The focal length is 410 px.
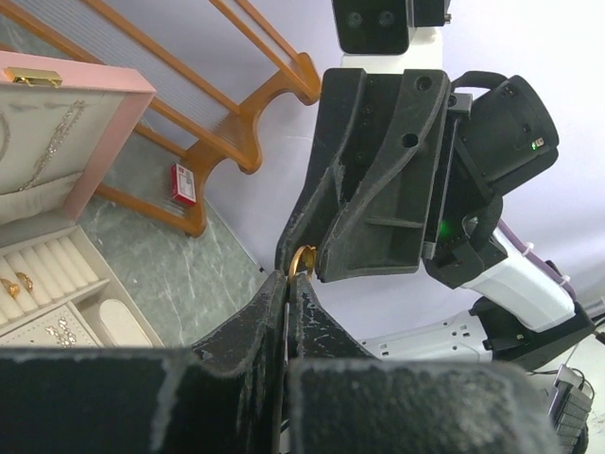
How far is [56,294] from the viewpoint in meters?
0.373

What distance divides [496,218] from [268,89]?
0.450m

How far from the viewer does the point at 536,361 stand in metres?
0.471

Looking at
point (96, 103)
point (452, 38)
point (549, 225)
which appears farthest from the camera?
point (549, 225)

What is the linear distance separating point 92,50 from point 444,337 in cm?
55.1

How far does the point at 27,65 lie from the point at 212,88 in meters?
0.426

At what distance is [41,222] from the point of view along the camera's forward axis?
38.7 centimetres

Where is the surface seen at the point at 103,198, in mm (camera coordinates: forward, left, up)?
(570, 277, 40)

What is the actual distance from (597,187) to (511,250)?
1.481 ft

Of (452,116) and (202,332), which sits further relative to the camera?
(202,332)

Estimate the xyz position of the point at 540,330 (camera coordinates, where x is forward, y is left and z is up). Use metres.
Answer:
(0.458, -0.271, -0.118)

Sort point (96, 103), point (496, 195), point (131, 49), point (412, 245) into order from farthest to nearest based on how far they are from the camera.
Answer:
point (131, 49), point (96, 103), point (496, 195), point (412, 245)

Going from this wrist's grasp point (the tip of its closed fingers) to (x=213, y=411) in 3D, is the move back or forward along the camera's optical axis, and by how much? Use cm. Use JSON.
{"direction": "back", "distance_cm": 10.7}

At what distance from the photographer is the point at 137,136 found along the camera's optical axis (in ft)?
2.259

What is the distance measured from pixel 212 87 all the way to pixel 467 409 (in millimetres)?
690

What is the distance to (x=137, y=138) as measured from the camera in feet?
2.249

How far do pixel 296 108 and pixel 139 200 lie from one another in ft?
1.026

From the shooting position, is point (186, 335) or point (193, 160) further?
point (193, 160)

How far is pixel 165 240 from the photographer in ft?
2.068

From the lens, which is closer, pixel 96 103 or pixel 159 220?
pixel 96 103

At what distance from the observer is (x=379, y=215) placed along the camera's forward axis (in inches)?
7.38

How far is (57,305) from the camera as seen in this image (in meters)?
0.364

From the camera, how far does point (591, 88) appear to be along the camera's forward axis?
626 millimetres

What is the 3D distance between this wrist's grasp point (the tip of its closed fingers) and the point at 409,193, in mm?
84

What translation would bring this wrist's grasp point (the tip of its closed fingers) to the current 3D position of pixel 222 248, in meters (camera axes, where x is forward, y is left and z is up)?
(0.588, 0.139, -0.020)

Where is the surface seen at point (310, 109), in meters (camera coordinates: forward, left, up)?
(0.723, -0.015, 0.208)

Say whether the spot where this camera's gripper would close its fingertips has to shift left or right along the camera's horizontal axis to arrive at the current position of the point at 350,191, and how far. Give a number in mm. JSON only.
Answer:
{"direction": "right", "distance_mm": 26}
